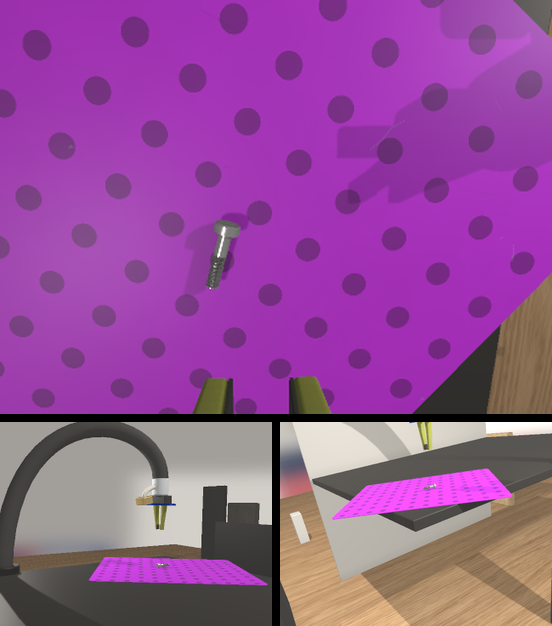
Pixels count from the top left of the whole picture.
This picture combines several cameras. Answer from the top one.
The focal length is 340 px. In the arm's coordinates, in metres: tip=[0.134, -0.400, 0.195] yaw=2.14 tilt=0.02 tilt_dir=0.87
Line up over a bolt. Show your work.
Bolt: pixel (225, 234)
Going straight down, the gripper lands at: (259, 254)
Offset right in the picture ≈ -0.018 m
Offset up in the picture ≈ 0.017 m
Picture right, in the arm's axes = (cos(yaw), sin(yaw)) = (cos(2.14), sin(2.14)) = (-0.539, 0.842)
Picture up, in the arm's axes = (-sin(yaw), cos(yaw)) = (-0.842, -0.539)
Move = offset right · picture right + offset up · picture up = -0.018 · (-0.539, 0.842) + 0.017 · (-0.842, -0.539) = (-0.005, -0.024) m
Target = tip + move = (0.134, -0.400) + (-0.005, -0.024) = (0.129, -0.424) m
Distance to move = √((-0.005)² + (-0.024)²) = 0.025 m
Lined up to begin with (within 0.02 m)? 0.025 ≥ 0.02, so no
